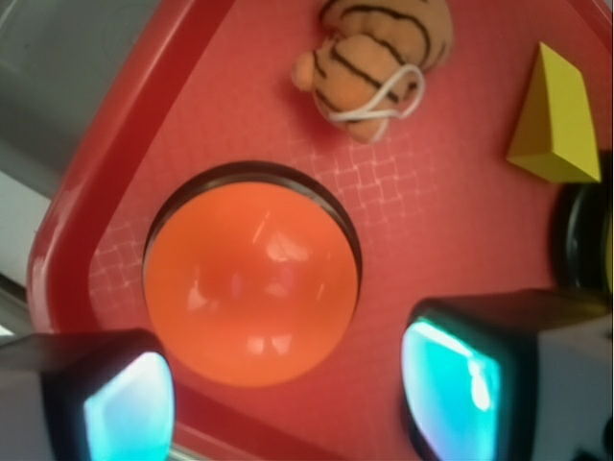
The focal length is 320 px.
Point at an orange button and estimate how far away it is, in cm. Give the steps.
Location: (252, 274)
Opposite edges: (151, 317), (351, 250)
Apparent span = √((351 − 151)² + (317 − 250)²) = 211 px
Physical span ≈ 6.8 cm
Distance = focal length × physical span / apparent span = 320 × 6.8 / 211 = 10.3 cm
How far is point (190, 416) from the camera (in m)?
0.134
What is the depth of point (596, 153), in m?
0.121
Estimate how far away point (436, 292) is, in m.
0.144
